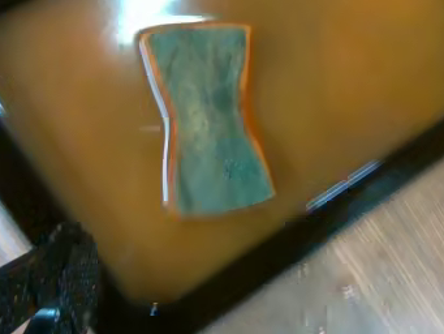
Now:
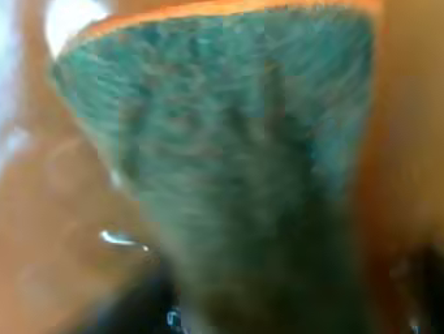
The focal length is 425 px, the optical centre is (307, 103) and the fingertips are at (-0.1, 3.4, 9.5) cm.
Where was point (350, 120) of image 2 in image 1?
[239, 61]
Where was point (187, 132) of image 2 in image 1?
[188, 60]
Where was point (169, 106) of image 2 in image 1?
[184, 52]
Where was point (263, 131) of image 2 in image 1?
[211, 62]
